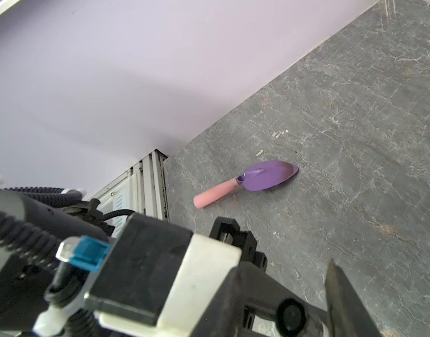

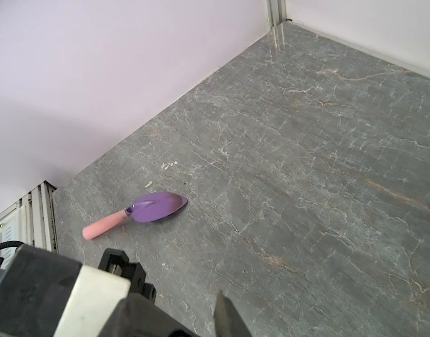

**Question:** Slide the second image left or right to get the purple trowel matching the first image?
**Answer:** right

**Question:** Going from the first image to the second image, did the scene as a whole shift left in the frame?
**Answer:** yes

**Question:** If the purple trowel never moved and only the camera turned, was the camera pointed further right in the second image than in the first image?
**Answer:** yes

